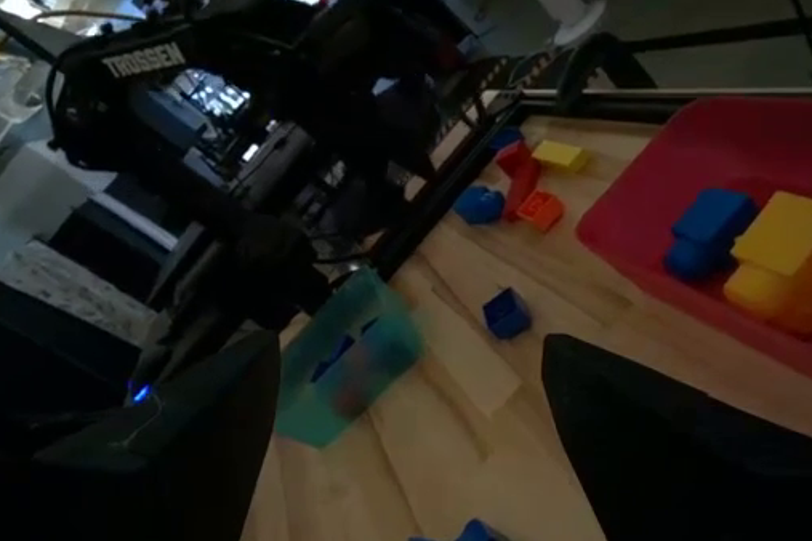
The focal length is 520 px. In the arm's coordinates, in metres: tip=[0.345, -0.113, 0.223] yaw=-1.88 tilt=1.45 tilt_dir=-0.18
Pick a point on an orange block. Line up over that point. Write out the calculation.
Orange block: at (540, 210)
Where the gripper would land: below the picture
Gap right in the picture: about 0.005 m
Gap up in the picture: about 0.360 m
Picture right, in the arm's axes = (cos(yaw), sin(yaw)) = (cos(-1.88), sin(-1.88)) = (-0.304, -0.953)
Picture up, in the arm's axes = (-sin(yaw), cos(yaw)) = (0.953, -0.304)
Move = gap right * picture right + gap up * picture up = 0.005 * (-0.304, -0.953) + 0.360 * (0.953, -0.304) = (0.342, -0.114) m
New position = tip + move = (0.345, -0.113) + (0.342, -0.114) = (0.687, -0.227) m
Distance to move = sqrt(0.342^2 + (-0.114)^2) = 0.360 m
Lined up before the move (within 0.02 m)? 0.360 >= 0.02, so no
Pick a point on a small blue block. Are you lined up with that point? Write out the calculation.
Small blue block: at (508, 316)
Where the gripper would land: below the picture
Gap right in the picture: about -0.064 m
Gap up in the picture: about 0.264 m
Picture right, in the arm's axes = (cos(yaw), sin(yaw)) = (cos(-1.88), sin(-1.88)) = (-0.304, -0.953)
Picture up, in the arm's axes = (-sin(yaw), cos(yaw)) = (0.953, -0.304)
Move = gap right * picture right + gap up * picture up = -0.064 * (-0.304, -0.953) + 0.264 * (0.953, -0.304) = (0.271, -0.019) m
New position = tip + move = (0.345, -0.113) + (0.271, -0.019) = (0.616, -0.132) m
Distance to move = sqrt(0.271^2 + (-0.019)^2) = 0.272 m
Lined up (within 0.02 m)? 0.272 >= 0.02, so no
